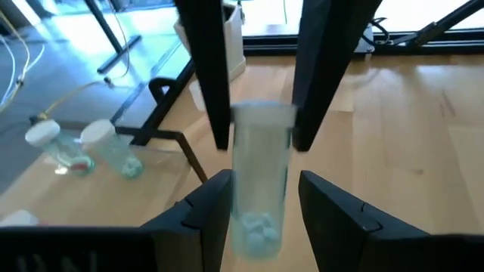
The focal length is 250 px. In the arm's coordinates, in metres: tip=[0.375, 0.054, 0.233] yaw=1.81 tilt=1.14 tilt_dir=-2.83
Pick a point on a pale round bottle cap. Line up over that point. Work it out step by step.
Pale round bottle cap: at (42, 132)
Where the gripper would land: (266, 181)
Offset right in the picture ≈ -0.206 m
Offset up in the picture ≈ 0.100 m
Picture right, in the arm's axes = (cos(yaw), sin(yaw)) = (cos(1.81), sin(1.81)) = (-0.237, 0.972)
Picture up, in the arm's axes = (-sin(yaw), cos(yaw)) = (-0.972, -0.237)
Move = offset right × picture right + offset up × picture up = -0.206 × (-0.237, 0.972) + 0.100 × (-0.972, -0.237) = (-0.048, -0.224) m
Goal = tip + move = (0.375, 0.054) + (-0.048, -0.224) = (0.327, -0.170) m
Length of the move = √((-0.048)² + (-0.224)²) = 0.229 m
Lined up before the move (within 0.02 m)? 0.229 ≥ 0.02, so no
